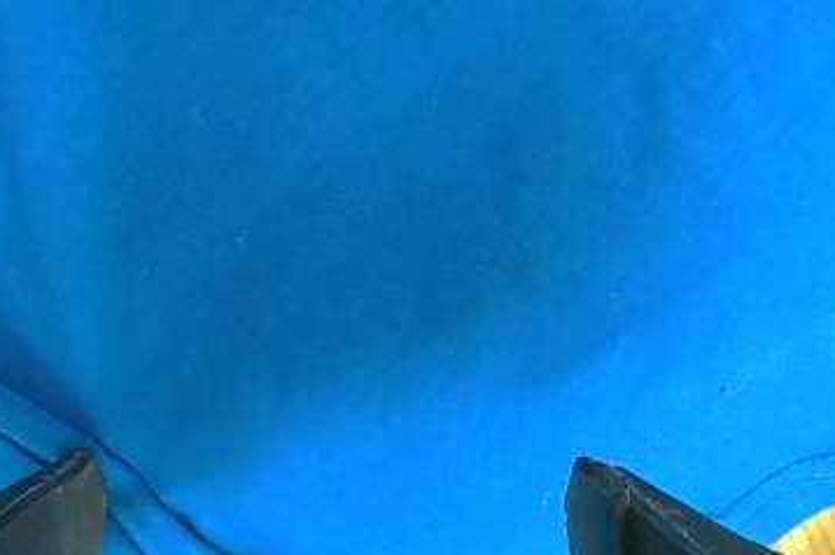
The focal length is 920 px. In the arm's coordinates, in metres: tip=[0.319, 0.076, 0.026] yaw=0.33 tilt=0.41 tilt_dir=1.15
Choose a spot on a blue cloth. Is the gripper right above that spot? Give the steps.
Blue cloth: pixel (341, 173)
Spot straight below the gripper: (312, 437)
Gap right in the picture ≈ 0.006 m
Gap up in the picture ≈ 0.048 m
Picture right, in the arm's axes = (cos(yaw), sin(yaw)) = (cos(0.33), sin(0.33)) = (0.946, 0.324)
Picture up, in the arm's axes = (-sin(yaw), cos(yaw)) = (-0.324, 0.946)
Move = gap right × picture right + gap up × picture up = 0.006 × (0.946, 0.324) + 0.048 × (-0.324, 0.946) = (-0.010, 0.047) m
New position = tip + move = (0.319, 0.076) + (-0.010, 0.047) = (0.309, 0.123) m
Length of the move = √((-0.010)² + 0.047²) = 0.048 m
Lined up (within 0.02 m)? 0.048 ≥ 0.02, so no
